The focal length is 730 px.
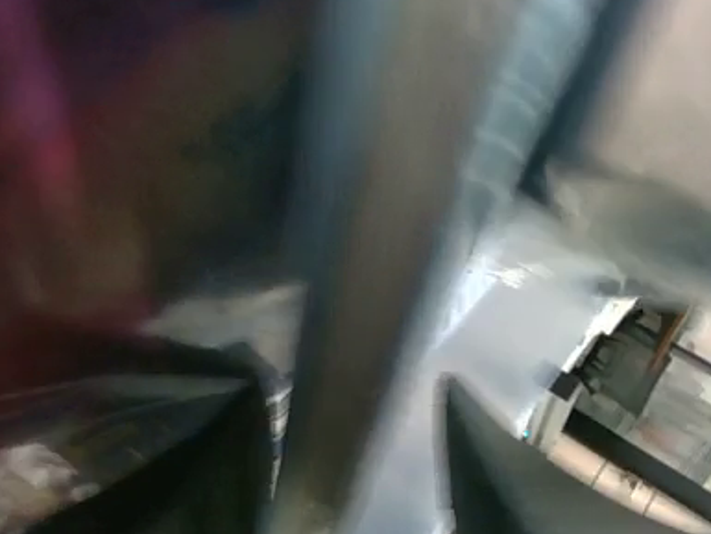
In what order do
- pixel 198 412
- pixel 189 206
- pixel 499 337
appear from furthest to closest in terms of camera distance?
pixel 499 337, pixel 198 412, pixel 189 206

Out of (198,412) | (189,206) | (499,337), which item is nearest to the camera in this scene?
(189,206)

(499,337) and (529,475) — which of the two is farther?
(499,337)

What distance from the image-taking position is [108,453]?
10.4 cm

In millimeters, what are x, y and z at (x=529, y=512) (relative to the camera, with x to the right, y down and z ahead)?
(19, 27, 79)

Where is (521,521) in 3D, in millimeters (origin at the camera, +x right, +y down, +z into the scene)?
(18, 27, 76)

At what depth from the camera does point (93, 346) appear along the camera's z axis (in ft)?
0.275

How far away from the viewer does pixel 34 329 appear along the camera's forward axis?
74mm

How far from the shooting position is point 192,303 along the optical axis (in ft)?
0.310

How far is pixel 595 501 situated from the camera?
0.271 ft

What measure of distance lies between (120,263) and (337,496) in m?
0.047

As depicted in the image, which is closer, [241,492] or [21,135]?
[21,135]

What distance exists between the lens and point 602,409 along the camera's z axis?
4258 mm

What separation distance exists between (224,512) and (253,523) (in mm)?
23

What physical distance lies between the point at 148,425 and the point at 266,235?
0.035 m

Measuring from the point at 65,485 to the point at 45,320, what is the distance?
0.037 m

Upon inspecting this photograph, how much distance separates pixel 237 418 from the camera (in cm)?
11.5

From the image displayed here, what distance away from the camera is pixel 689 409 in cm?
415.3

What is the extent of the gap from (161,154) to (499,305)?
0.352 m

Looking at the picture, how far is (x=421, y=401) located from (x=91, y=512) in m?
0.309

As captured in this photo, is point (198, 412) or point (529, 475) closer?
point (529, 475)

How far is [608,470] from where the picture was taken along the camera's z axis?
13.675ft

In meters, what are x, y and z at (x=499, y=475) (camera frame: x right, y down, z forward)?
(0.018, 0.027, 0.091)
